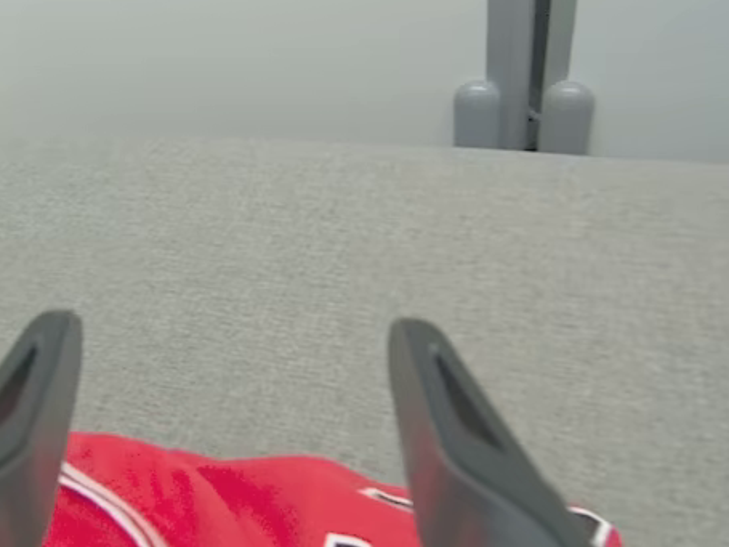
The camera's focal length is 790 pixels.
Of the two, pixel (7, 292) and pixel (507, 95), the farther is pixel (507, 95).
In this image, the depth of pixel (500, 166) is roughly 400 mm.
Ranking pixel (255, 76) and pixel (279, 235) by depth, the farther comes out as pixel (255, 76).
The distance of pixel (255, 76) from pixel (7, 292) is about 428 mm.
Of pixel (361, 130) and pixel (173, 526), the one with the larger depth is pixel (361, 130).
